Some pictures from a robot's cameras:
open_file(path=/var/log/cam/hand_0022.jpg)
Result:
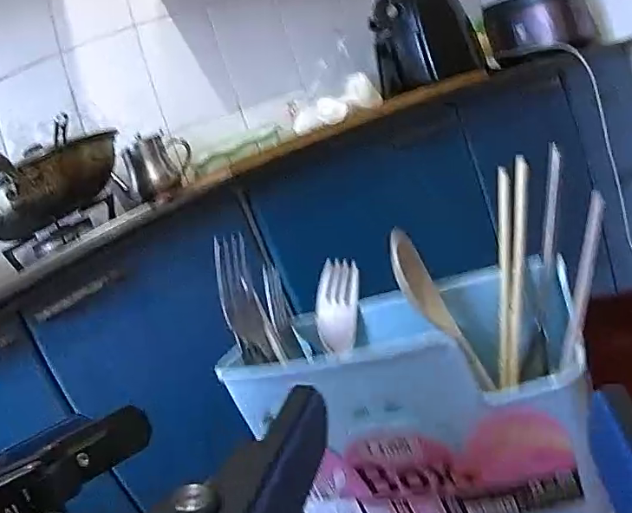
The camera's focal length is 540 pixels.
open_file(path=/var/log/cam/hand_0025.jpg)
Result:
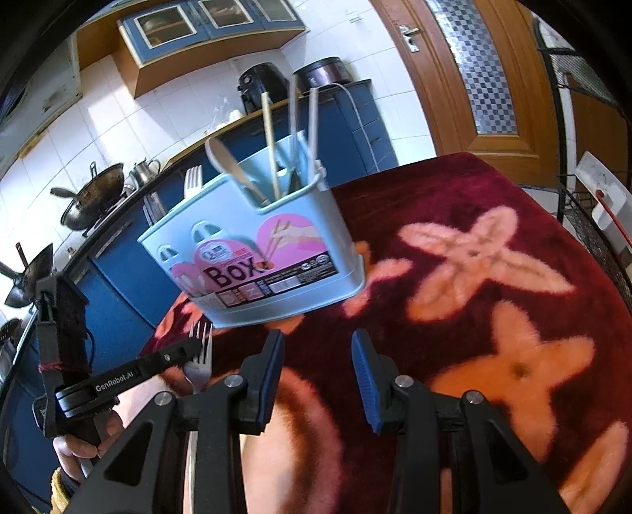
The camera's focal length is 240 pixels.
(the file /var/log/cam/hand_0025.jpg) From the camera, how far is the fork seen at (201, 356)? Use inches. Roughly 8.0 inches from the viewpoint.
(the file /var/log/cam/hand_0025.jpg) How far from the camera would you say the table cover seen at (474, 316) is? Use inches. That's 5.4 inches.
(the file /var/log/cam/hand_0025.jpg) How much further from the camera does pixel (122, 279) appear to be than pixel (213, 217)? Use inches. Roughly 14.4 inches farther from the camera.
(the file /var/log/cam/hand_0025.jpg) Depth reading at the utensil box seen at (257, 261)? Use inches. Around 7.7 inches.
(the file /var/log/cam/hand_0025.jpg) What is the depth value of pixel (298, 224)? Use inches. Estimated at 6.9 inches.
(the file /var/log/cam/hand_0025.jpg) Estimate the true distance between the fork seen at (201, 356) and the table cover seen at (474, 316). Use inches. I'd say 9.1 inches.
